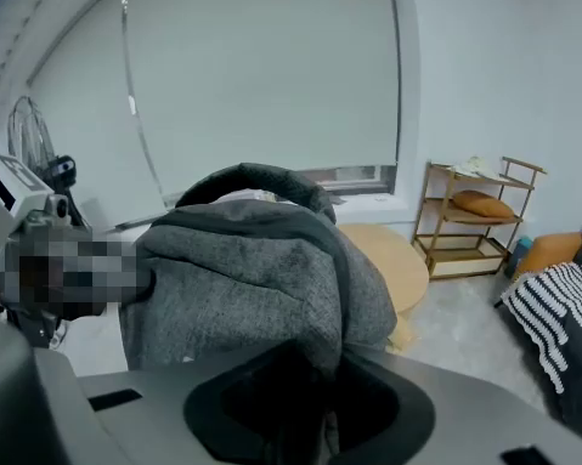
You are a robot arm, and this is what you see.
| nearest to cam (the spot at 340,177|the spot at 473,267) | spot at 473,267 |
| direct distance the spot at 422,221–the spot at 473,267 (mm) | 553 |
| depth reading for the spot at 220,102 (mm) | 1131 |
